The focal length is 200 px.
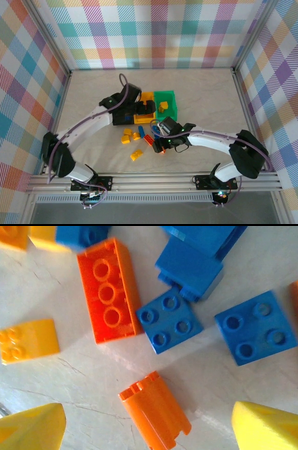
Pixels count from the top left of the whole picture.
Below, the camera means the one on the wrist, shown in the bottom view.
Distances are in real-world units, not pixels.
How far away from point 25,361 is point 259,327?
20.4 cm

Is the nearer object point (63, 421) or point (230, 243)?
point (63, 421)

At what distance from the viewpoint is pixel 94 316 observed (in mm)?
138

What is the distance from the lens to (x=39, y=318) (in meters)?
0.184

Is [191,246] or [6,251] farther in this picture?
[6,251]

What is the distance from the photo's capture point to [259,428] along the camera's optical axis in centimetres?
7.4

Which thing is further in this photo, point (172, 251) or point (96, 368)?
point (96, 368)

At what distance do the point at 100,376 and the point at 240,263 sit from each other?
0.131 meters

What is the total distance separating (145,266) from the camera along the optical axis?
0.145m

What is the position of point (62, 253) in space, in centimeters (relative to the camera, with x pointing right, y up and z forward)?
(-7.4, 7.2, 16.8)

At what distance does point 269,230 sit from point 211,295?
0.156 feet

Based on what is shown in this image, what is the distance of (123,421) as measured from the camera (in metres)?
0.164

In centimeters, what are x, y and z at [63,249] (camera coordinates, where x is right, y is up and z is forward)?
(-7.0, 7.2, 16.4)

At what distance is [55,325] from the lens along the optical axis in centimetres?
17.9

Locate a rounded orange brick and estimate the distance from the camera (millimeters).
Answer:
(155, 414), 125 millimeters

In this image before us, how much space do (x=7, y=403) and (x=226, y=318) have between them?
0.233 metres

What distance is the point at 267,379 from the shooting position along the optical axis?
126 mm

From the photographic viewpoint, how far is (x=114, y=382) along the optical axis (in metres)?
0.164
